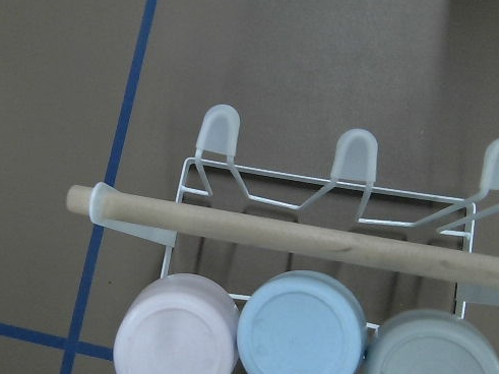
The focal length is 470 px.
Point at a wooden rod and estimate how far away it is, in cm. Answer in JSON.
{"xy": [448, 264], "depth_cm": 19.5}
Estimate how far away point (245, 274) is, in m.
0.38
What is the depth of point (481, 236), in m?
0.36
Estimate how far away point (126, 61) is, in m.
0.42
